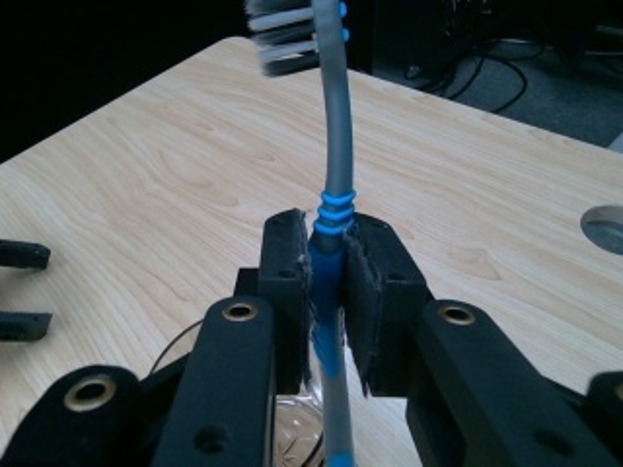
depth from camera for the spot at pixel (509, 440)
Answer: Around 0.049 m
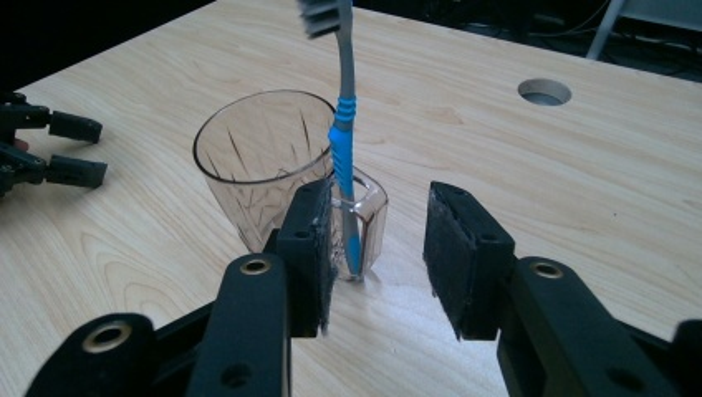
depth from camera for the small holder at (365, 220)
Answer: Around 0.169 m
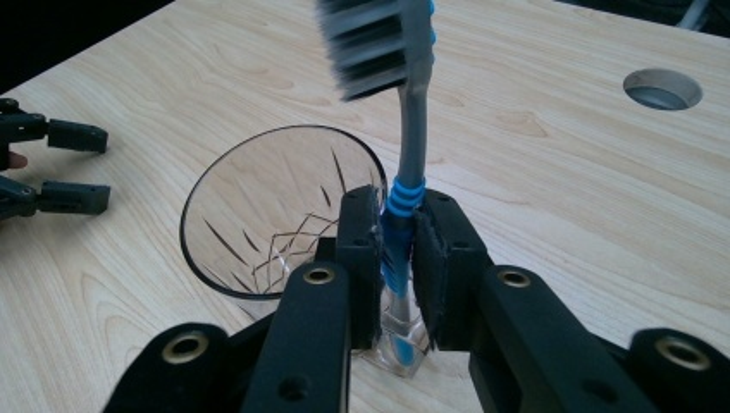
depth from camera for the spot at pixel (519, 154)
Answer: Around 0.261 m
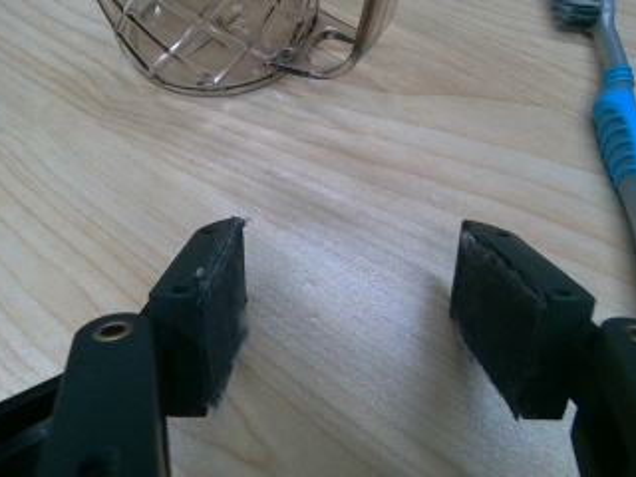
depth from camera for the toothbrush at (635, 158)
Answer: Around 0.118 m
